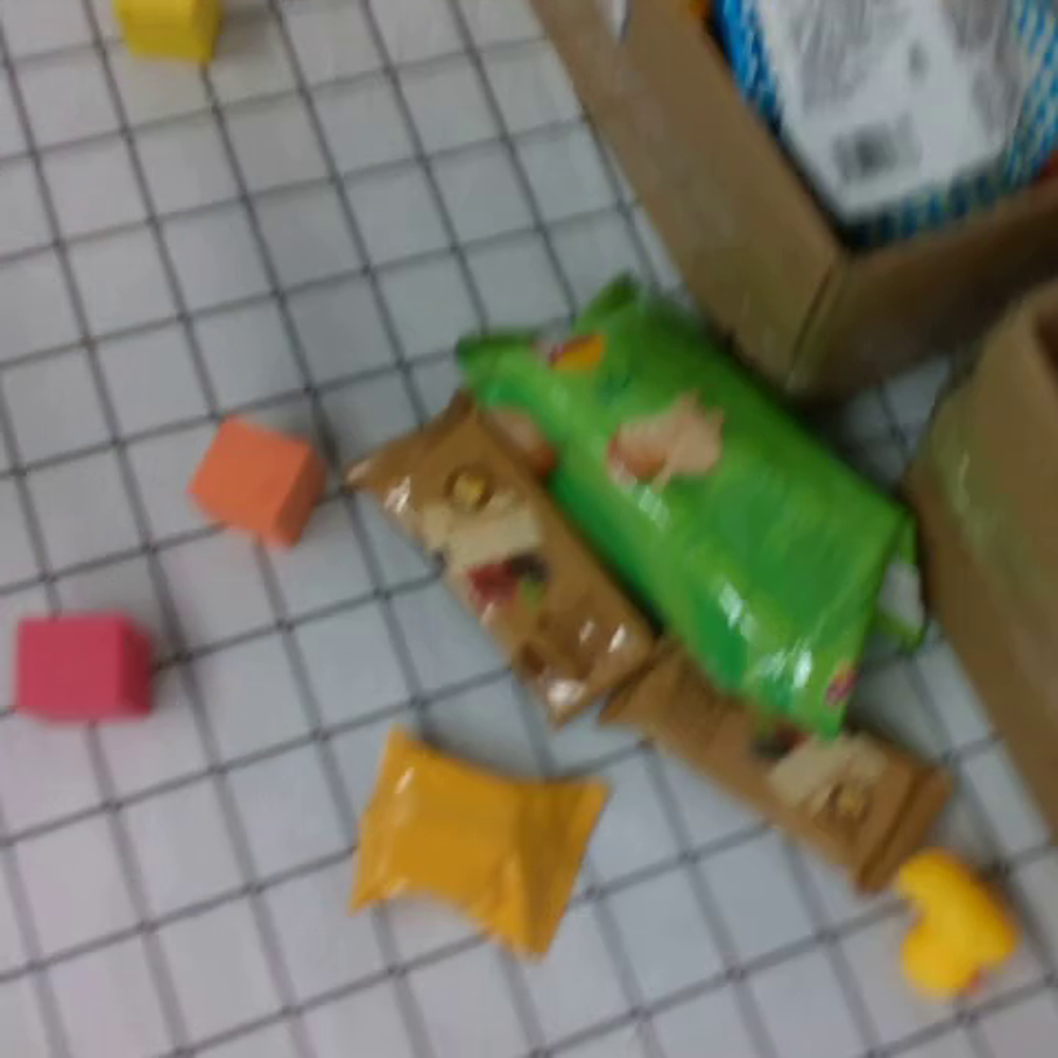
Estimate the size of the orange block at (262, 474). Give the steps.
Real size ≈ 4.1 cm
Edge pixels: (236, 527), (282, 434)
Apparent size = √((282 - 236)² + (527 - 434)²) = 104 px
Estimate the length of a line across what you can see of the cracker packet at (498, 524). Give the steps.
Real size ≈ 13.1 cm
Edge pixels: (418, 430), (626, 675)
Apparent size = √((626 - 418)² + (675 - 430)²) = 321 px
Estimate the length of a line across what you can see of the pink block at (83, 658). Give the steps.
Real size ≈ 3.8 cm
Edge pixels: (83, 616), (83, 719)
Apparent size = 719 - 616 = 103 px
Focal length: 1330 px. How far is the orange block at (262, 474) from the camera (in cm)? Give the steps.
Distance from the camera = focal length · real size / apparent size = 1330 · 4.1 / 104 = 52.4 cm
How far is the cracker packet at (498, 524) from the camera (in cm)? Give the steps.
Distance from the camera = focal length · real size / apparent size = 1330 · 13.1 / 321 = 54.3 cm
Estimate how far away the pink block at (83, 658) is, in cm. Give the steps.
Distance from the camera = focal length · real size / apparent size = 1330 · 3.8 / 103 = 49.1 cm
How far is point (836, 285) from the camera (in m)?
0.462
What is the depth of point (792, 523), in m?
0.513
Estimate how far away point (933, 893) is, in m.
0.522
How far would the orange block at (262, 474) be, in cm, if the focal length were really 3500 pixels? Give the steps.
Distance from the camera = focal length · real size / apparent size = 3500 · 4.1 / 104 = 138.0 cm
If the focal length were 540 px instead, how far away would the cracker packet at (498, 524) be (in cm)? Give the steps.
Distance from the camera = focal length · real size / apparent size = 540 · 13.1 / 321 = 22.0 cm
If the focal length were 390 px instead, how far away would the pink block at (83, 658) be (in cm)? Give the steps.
Distance from the camera = focal length · real size / apparent size = 390 · 3.8 / 103 = 14.4 cm
